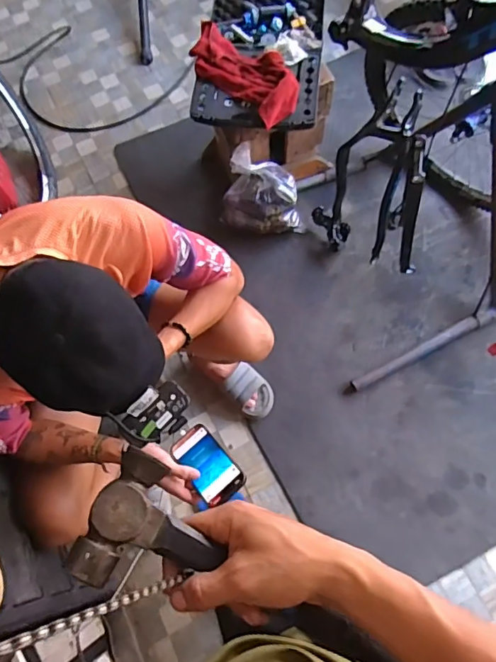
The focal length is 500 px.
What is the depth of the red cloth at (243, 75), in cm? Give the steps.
Endpoints: (199, 36), (295, 109)
Physical size ~ 31.3 cm
Size in pixels = sqrt((295 - 199)**2 + (109 - 36)**2) = 121 px
Distance from the camera = focal length * physical size / size in pixels = 500 * 31.3 / 121 = 129.3 cm
